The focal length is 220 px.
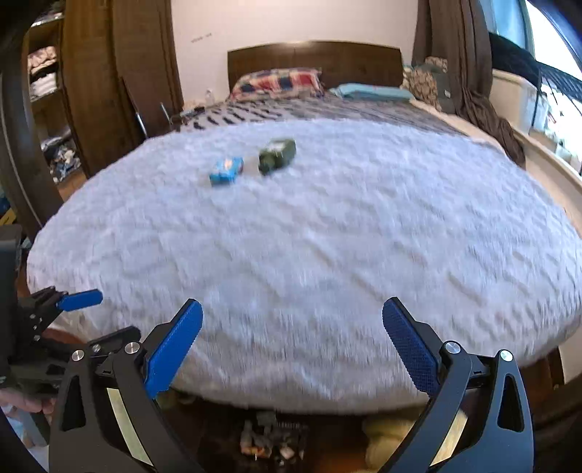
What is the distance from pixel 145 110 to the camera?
1.215 m

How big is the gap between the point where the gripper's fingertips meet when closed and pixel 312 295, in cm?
6.0

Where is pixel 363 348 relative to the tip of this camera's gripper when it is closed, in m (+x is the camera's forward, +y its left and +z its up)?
(0.026, -0.056, -0.049)

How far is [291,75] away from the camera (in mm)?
1241

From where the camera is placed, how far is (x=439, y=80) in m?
0.991

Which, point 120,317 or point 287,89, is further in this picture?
point 287,89

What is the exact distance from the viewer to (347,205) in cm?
27.8

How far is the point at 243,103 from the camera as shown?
1313mm

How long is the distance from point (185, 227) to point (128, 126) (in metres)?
1.604

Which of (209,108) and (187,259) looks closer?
(187,259)

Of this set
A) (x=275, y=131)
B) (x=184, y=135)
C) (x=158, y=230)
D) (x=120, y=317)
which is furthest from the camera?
(x=184, y=135)

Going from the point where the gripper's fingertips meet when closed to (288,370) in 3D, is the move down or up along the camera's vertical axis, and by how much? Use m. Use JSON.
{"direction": "down", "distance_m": 0.062}

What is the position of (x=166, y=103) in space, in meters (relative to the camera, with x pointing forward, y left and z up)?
(1.497, 1.099, 1.202)

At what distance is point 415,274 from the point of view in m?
0.187

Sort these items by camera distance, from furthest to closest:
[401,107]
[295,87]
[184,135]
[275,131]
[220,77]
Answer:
[220,77] → [295,87] → [401,107] → [184,135] → [275,131]

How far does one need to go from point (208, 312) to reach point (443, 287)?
0.718 feet

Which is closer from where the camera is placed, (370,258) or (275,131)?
(370,258)

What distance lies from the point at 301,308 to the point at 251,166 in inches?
12.40

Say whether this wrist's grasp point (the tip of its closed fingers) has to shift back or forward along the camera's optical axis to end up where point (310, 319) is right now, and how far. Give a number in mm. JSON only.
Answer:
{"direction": "forward", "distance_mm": 43}

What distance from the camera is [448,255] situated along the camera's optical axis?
0.198 meters

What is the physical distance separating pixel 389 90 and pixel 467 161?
118.1 cm

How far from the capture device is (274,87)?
1282 mm

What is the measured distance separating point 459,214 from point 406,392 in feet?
0.801

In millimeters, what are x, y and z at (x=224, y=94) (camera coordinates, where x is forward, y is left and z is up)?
(1655, 596, 1303)

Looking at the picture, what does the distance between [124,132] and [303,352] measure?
1789 mm

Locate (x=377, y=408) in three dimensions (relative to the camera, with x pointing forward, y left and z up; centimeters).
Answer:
(12.4, -6.5, -12.6)

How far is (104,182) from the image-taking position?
47.5 centimetres
